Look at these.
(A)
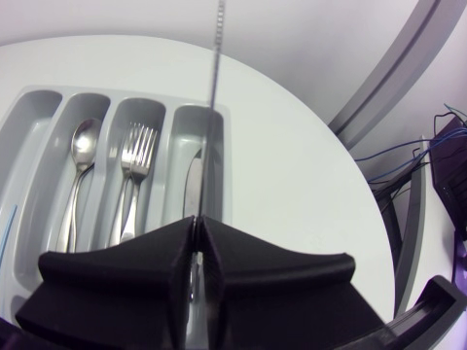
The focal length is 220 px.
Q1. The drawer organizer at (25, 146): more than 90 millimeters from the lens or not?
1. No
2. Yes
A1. 2

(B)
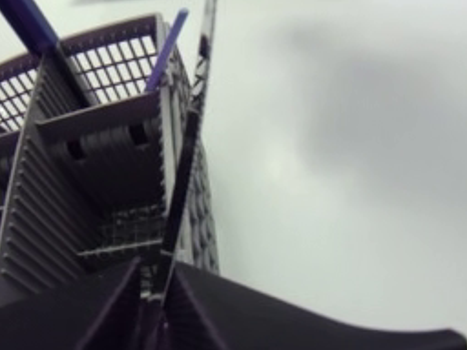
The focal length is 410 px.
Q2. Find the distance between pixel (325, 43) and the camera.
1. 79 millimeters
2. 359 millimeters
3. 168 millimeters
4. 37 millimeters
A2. 2

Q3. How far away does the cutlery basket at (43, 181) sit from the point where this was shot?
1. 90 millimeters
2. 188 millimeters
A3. 2

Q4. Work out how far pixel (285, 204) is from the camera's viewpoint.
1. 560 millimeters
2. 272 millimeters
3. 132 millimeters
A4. 2

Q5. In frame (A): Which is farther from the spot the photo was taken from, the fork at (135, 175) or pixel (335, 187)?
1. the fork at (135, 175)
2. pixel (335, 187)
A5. 2

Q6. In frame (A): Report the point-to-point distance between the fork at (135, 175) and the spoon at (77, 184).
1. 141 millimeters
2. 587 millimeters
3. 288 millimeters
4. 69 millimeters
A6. 4

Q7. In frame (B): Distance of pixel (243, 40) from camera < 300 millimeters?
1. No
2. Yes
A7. 1

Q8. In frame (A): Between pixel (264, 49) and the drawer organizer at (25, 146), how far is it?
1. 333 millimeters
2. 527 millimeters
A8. 2

